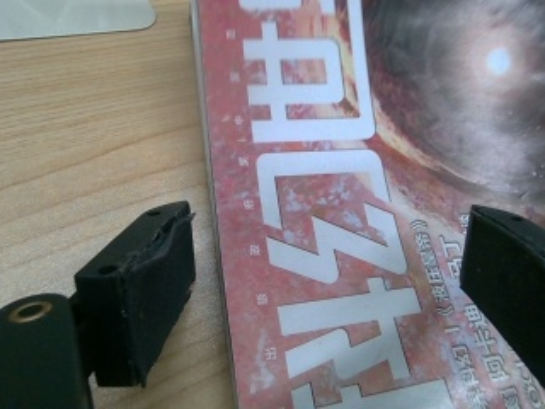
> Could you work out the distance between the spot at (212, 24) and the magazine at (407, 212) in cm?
That's roughly 7.9 centimetres.
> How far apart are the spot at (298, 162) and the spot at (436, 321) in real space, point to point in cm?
Best guess: 5.5 centimetres.
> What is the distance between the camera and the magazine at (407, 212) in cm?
Its depth is about 10.4 centimetres.
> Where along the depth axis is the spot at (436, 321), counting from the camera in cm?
Looks like 9.2 centimetres.
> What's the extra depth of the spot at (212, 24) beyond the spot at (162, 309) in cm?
About 3.6 centimetres.
